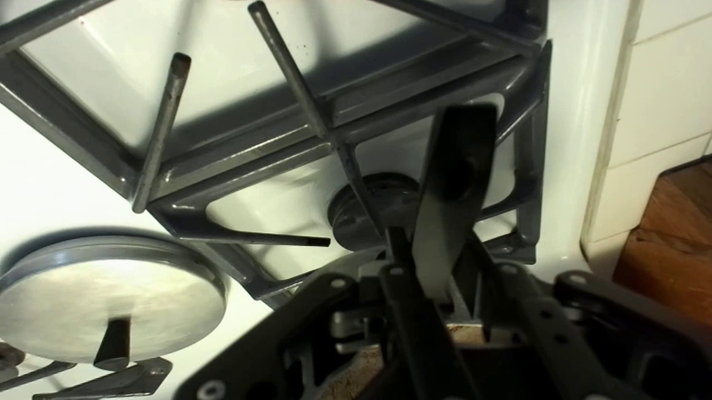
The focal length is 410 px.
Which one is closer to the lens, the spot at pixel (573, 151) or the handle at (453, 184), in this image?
handle at (453, 184)
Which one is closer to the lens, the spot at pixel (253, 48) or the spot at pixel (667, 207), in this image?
spot at pixel (253, 48)
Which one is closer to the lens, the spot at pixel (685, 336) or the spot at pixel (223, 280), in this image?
spot at pixel (685, 336)
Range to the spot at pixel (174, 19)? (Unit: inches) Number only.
8.3
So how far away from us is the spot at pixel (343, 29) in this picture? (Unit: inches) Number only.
9.0
